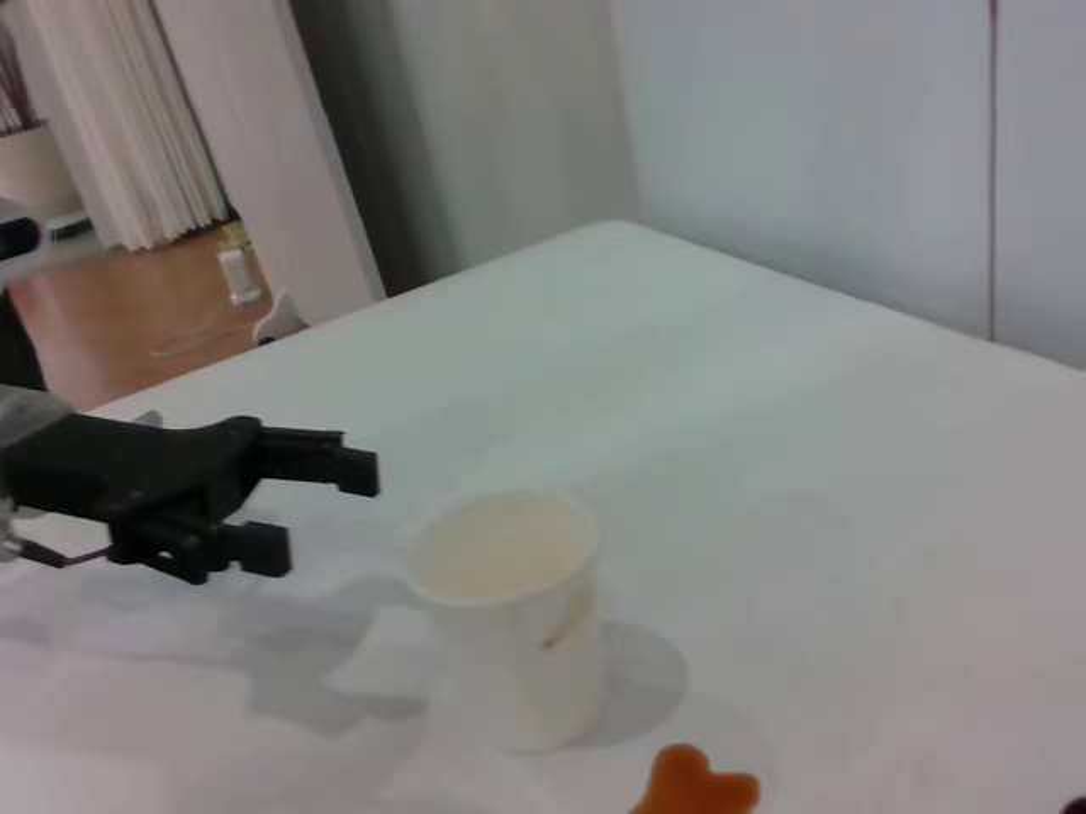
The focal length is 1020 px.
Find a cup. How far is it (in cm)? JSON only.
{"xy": [509, 611], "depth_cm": 35.6}
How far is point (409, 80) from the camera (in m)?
1.586
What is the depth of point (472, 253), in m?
1.649
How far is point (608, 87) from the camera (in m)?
1.106
